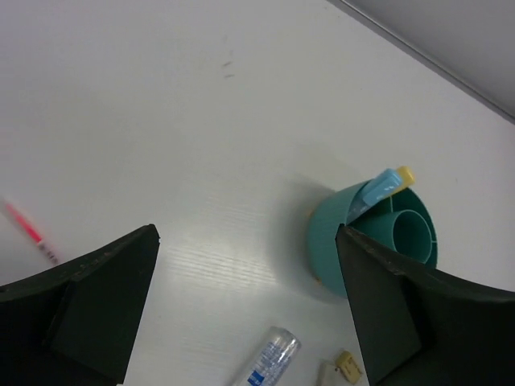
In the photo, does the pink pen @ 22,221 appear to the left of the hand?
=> yes
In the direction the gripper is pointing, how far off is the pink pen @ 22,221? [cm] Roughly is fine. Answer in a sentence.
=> Along where the gripper points, the separation between its tips and the pink pen @ 22,221 is 9cm.
